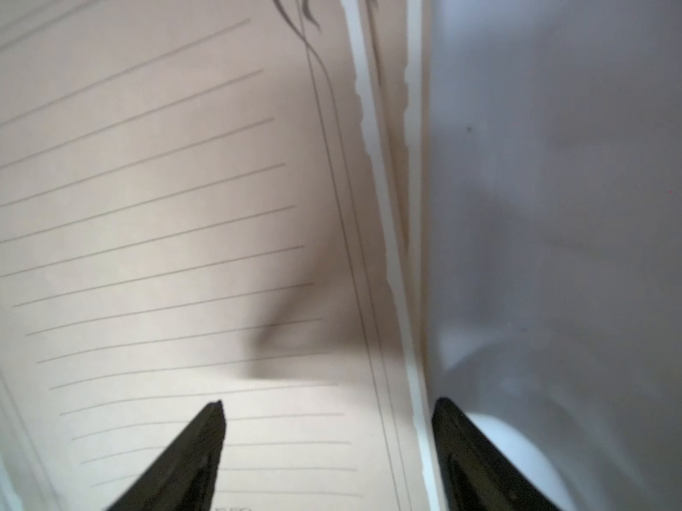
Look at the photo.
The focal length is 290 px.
What's the spatial distance between point [170, 21] and point [402, 71], in centimeters? Reply in plain English.
Looks like 6.5 cm.
So how far away from us is point [214, 432] in this picture, in centimeters? Reply in plain English.
Close to 8.5 cm.
Looking at this photo, what's the depth of point [170, 21], in centimeters? Reply in plain English.
Looks like 7.5 cm.
From the camera, how far is point [322, 463], in centimeters? Reply in plain English.
Approximately 11.0 cm.
Would you say point [385, 450] is behind point [402, 71], depth-wise, from the camera's view?
yes
